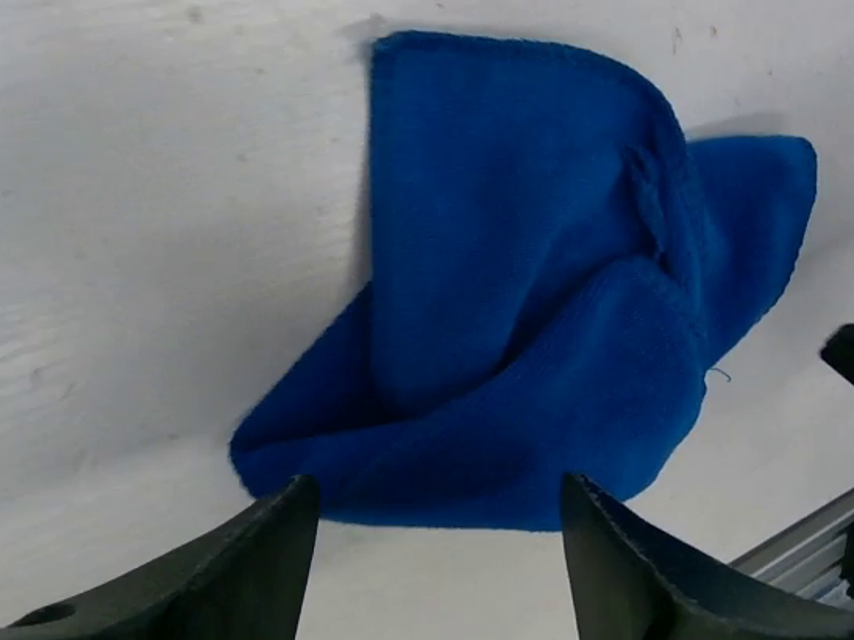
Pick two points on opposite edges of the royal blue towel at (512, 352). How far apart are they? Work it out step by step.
Physical span ≈ 14.1 cm
Edge pixels: (450, 524), (617, 64)
Apparent span = √((617 − 450)² + (524 − 64)²) = 489 px
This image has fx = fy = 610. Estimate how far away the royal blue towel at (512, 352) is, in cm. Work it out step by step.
Distance from the camera = focal length × physical span / apparent span = 610 × 14.1 / 489 = 17.6 cm
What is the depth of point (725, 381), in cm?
26.9
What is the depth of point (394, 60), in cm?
15.3
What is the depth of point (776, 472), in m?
0.320
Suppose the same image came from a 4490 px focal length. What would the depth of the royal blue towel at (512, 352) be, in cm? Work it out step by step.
Distance from the camera = focal length × physical span / apparent span = 4490 × 14.1 / 489 = 129.5 cm
